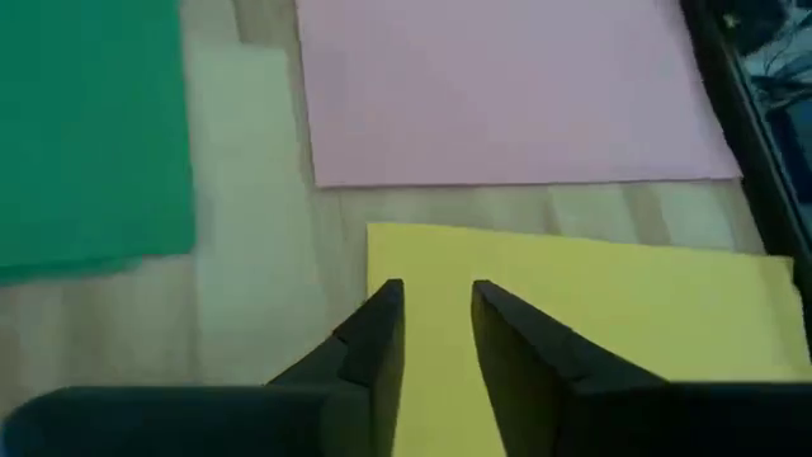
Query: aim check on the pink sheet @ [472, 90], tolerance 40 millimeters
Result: no
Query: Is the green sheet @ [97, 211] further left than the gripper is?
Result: yes
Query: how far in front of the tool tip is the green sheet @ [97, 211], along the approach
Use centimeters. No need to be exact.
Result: 4 centimeters or so.
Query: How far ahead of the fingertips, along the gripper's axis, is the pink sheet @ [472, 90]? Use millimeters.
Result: 136 millimeters forward.
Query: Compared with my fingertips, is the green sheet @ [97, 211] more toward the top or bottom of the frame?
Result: The green sheet @ [97, 211] is nearer the top of the frame than the fingertips.
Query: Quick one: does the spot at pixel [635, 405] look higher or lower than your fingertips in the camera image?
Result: In the camera image, the spot at pixel [635, 405] appears lower than the fingertips.
